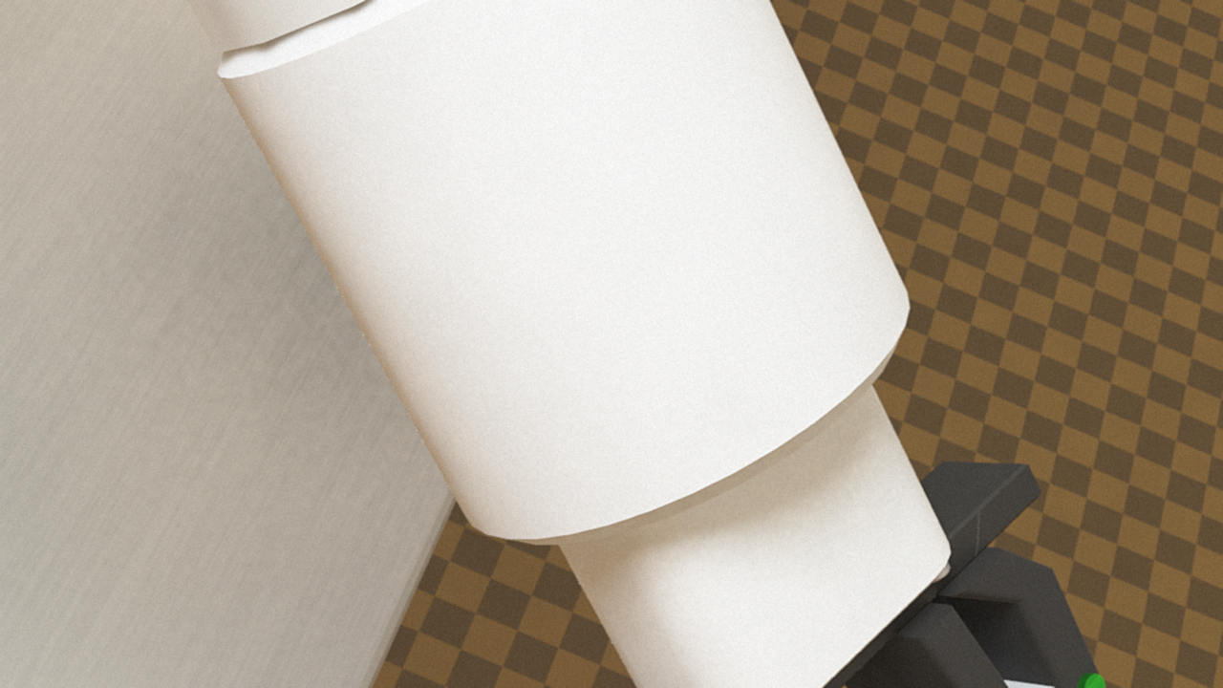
Tell me the distance between the camera and the point at <786, 488>. [m]
About 0.302 m.
Say the depth of the point at <567, 572>. [m]
About 1.589 m.
Work out how far the point at <64, 7> is from the point at <567, 572>. [m]
About 0.932 m.
How distant is the point at <447, 599> from the point at <786, 488> in m?
About 1.268 m.
In this picture, how far from the camera is the point at <791, 167> in m?
About 0.281 m.
Give me the range from the camera to the point at <447, 599>. [m]
About 1.552 m.
How far does the point at <64, 7> lie from the point of view of this shot in m?
About 0.707 m.
